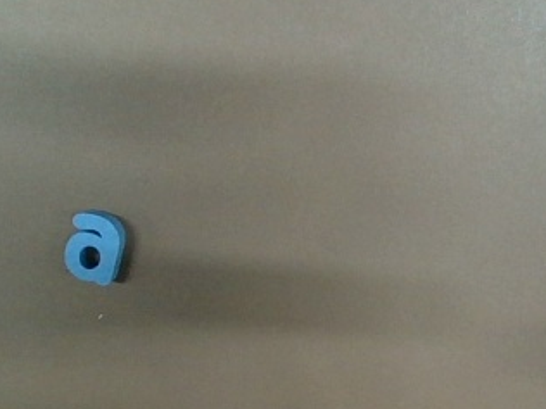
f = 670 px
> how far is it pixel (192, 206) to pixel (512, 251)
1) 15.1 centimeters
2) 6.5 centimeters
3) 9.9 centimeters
1)
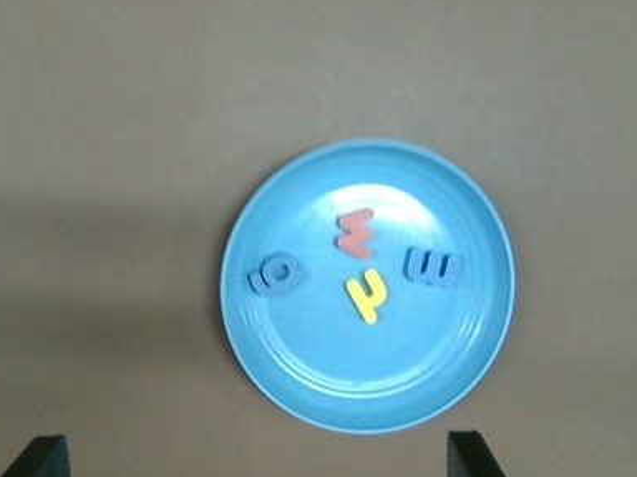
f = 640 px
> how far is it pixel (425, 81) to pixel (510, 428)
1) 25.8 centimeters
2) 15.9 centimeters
1)
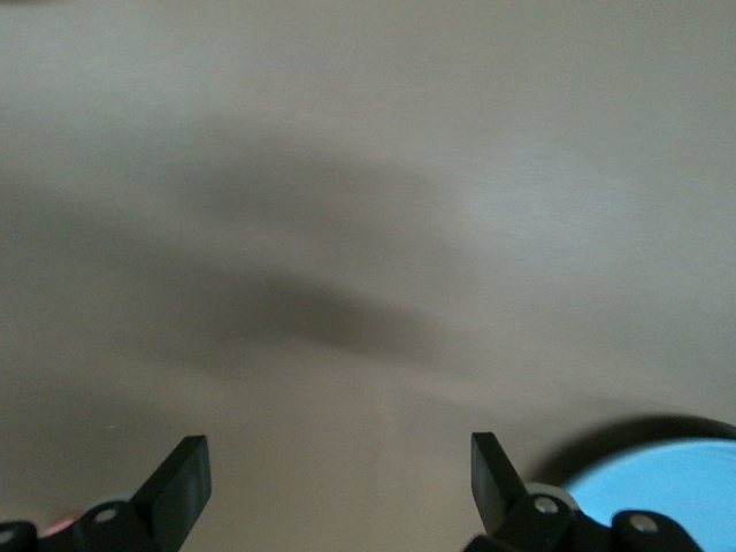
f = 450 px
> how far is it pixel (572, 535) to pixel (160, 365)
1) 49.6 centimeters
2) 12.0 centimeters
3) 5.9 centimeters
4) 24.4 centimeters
4)
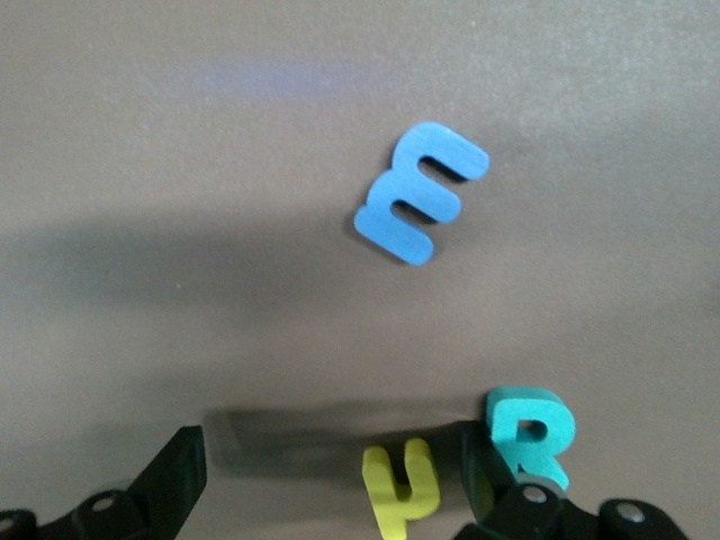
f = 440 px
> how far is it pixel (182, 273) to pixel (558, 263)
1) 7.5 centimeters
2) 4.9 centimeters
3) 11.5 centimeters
3)
